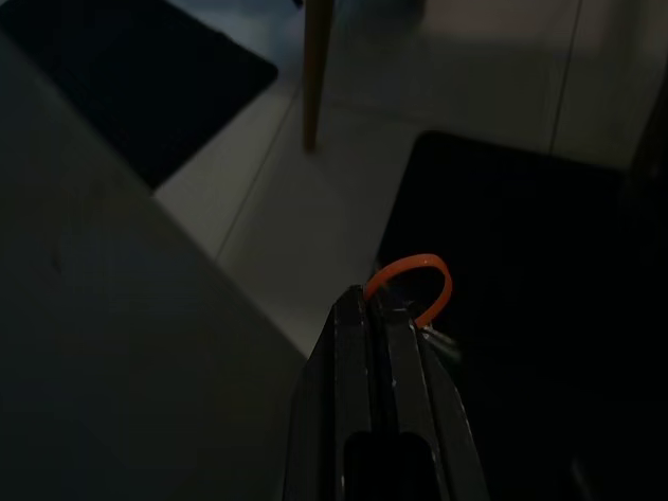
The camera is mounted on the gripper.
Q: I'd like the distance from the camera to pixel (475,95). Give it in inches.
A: about 36.5 inches
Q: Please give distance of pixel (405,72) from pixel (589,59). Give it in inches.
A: about 15.8 inches
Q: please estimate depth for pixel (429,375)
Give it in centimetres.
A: about 7.4 centimetres
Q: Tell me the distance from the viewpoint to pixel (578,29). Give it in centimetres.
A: about 98.3 centimetres
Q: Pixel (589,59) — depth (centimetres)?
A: about 94.2 centimetres
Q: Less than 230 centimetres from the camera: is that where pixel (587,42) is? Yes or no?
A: yes
